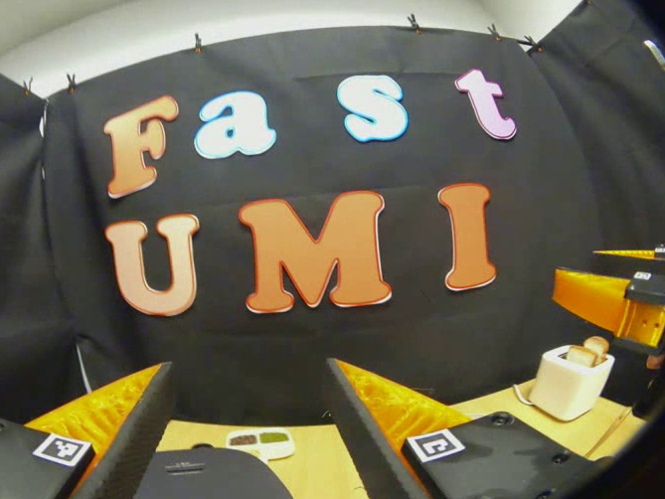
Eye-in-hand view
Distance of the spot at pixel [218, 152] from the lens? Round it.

The spot at pixel [218, 152] sits about 88 cm away.

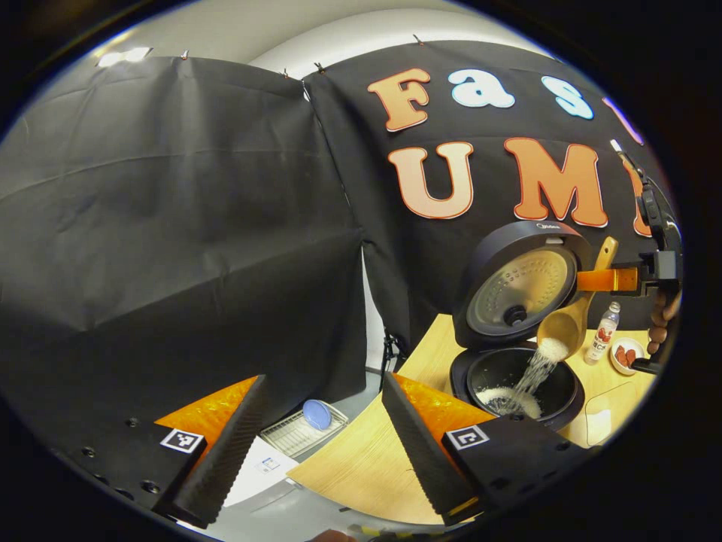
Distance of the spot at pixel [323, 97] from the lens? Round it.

The spot at pixel [323, 97] sits about 97 cm away.

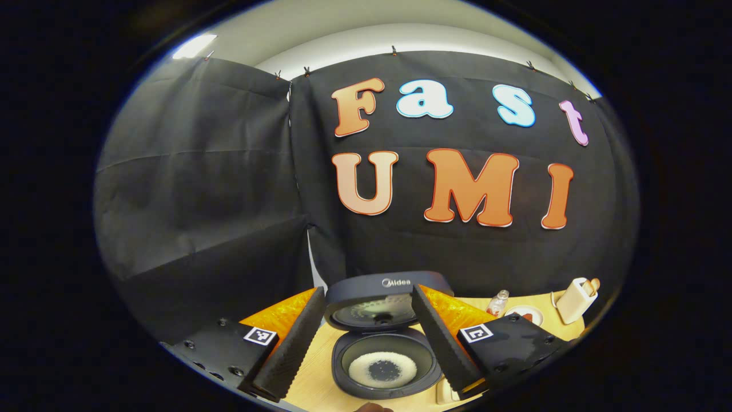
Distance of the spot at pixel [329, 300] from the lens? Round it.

The spot at pixel [329, 300] sits about 24 cm away.

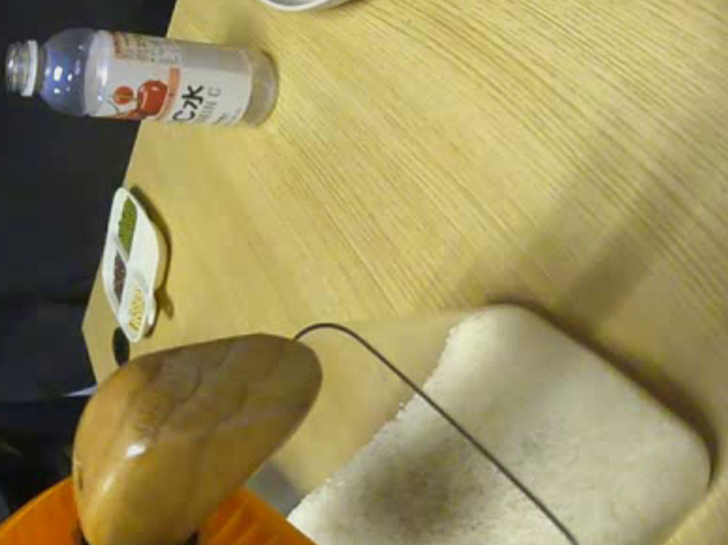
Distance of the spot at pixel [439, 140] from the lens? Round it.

The spot at pixel [439, 140] sits about 33 cm away.

